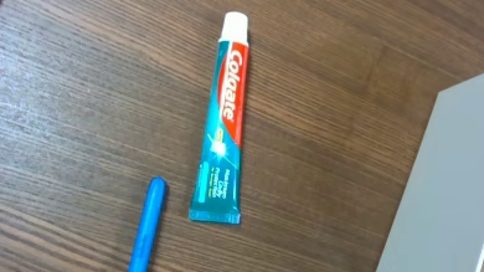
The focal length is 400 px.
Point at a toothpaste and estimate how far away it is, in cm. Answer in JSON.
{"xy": [214, 204], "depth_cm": 27.0}
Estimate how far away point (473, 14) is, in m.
0.36
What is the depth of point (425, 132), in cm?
33.2
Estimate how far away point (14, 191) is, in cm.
24.6
